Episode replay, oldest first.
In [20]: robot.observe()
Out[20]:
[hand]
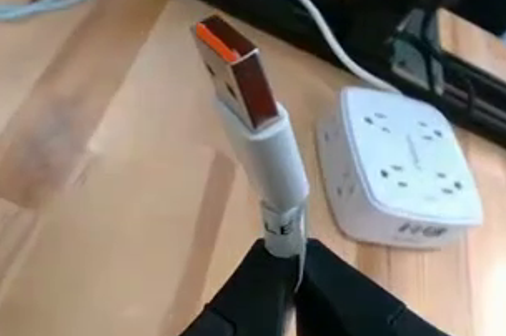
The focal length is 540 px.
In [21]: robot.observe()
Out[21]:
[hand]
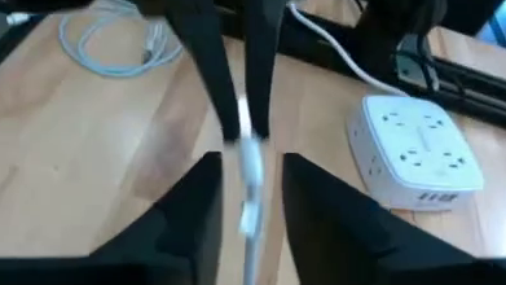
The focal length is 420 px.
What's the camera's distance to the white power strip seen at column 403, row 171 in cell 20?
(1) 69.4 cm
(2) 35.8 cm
2
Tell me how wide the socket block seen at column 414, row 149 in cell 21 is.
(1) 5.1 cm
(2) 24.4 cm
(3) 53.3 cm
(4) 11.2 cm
4
